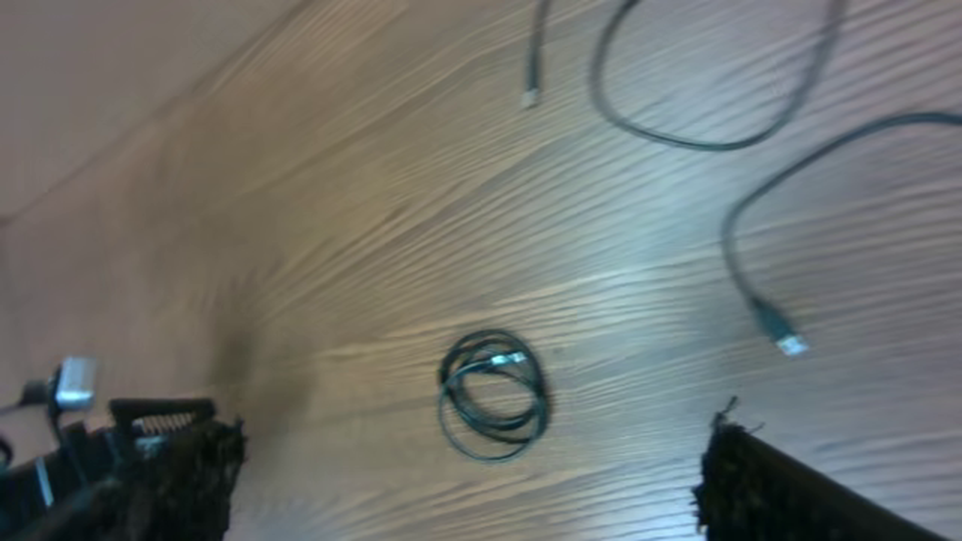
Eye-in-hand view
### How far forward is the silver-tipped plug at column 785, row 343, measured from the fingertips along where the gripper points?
Around 9.0 inches forward.

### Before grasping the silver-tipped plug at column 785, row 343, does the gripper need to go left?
no

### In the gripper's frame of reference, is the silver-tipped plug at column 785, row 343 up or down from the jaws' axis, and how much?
Move 4.9 inches down.

